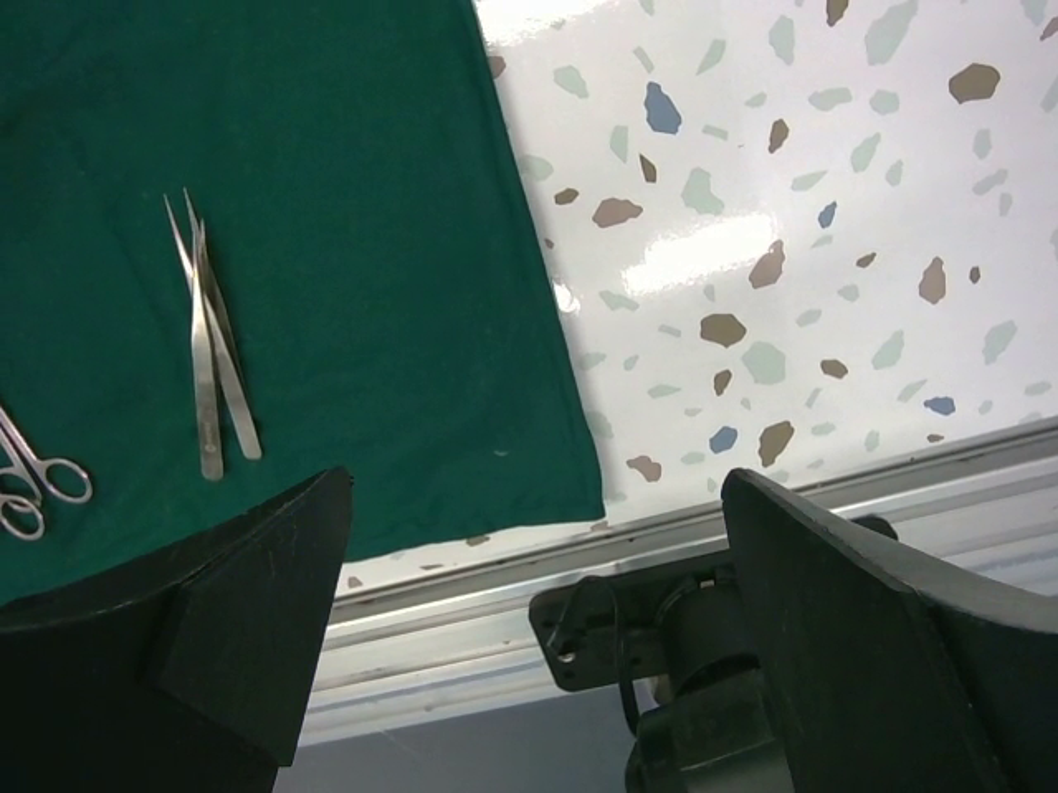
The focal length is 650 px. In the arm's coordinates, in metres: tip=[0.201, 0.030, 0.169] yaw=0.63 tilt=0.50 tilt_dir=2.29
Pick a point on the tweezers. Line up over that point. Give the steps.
Tweezers: pixel (215, 359)
Going straight down, the gripper lands at: (556, 317)
Offset right in the image ≈ -0.162 m
Offset up in the image ≈ -0.022 m
Image right, in the arm's axes = (cos(yaw), sin(yaw)) = (cos(0.63), sin(0.63)) = (0.808, 0.589)
Image up, in the arm's axes = (-sin(yaw), cos(yaw)) = (-0.589, 0.808)
Move = offset right × image right + offset up × image up = -0.162 × (0.808, 0.589) + (-0.022) × (-0.589, 0.808) = (-0.118, -0.113) m
New position = tip + move = (0.201, 0.030) + (-0.118, -0.113) = (0.083, -0.083) m
Distance to move = √((-0.118)² + (-0.113)²) = 0.163 m
Lined up to begin with (within 0.02 m)? 0.163 ≥ 0.02, so no
